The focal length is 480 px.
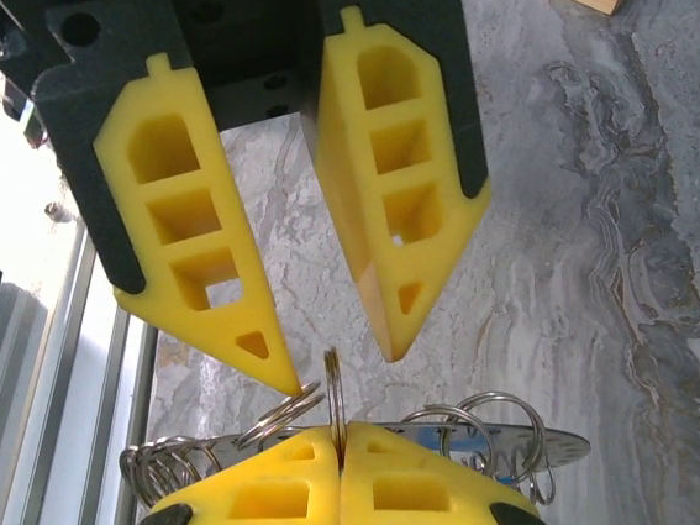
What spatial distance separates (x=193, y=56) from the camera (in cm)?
10.6

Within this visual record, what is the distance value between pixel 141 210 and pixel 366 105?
4.6 centimetres

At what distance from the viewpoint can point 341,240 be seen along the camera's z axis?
0.12 meters

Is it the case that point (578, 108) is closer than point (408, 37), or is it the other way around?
point (408, 37)

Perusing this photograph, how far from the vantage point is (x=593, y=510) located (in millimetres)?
217

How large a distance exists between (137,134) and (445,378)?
0.679ft

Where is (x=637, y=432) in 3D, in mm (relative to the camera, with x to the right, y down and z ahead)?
(138, 82, 232)

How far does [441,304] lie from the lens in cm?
27.0

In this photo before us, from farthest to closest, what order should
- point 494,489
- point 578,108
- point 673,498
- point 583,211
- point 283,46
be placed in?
1. point 578,108
2. point 583,211
3. point 673,498
4. point 283,46
5. point 494,489

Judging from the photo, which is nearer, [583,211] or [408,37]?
[408,37]

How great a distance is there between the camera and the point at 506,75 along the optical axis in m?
0.35

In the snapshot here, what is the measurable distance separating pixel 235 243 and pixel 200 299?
0.63 inches

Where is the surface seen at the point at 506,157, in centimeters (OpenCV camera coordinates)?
(10.2, -6.8, 31.6)

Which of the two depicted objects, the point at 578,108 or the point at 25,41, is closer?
the point at 25,41

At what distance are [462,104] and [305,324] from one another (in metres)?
0.20

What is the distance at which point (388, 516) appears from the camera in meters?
0.06

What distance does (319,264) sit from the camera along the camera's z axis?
0.938 ft

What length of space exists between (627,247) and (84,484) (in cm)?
32.0

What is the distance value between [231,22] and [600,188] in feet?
0.88

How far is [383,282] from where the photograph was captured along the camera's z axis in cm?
9.1

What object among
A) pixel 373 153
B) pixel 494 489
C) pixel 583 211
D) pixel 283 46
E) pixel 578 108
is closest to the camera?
pixel 494 489

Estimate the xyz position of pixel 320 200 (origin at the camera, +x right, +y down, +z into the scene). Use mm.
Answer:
(-19, -39, 308)

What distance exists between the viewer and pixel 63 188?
326mm
